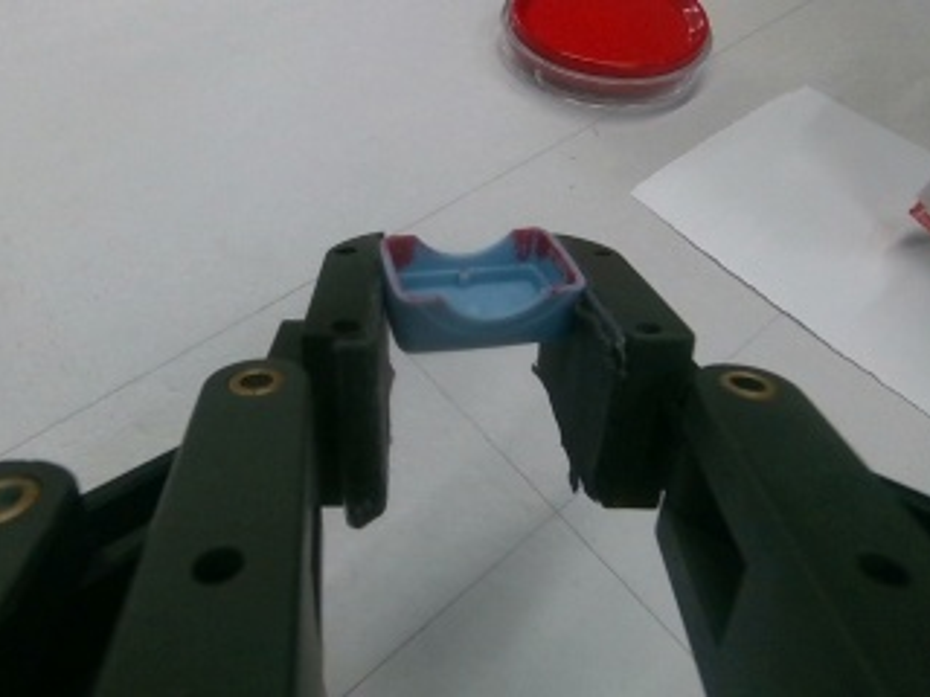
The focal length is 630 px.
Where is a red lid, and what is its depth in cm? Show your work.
Position in the image: (632, 39)
Opposite edges: (518, 39), (707, 39)
Apparent size = 707 - 518 = 189 px
Real size ≈ 7.1 cm
Distance from the camera = focal length * real size / apparent size = 630 * 7.1 / 189 = 23.7 cm
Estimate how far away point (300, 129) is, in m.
0.22
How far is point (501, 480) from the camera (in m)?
0.15
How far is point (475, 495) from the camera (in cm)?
14.5
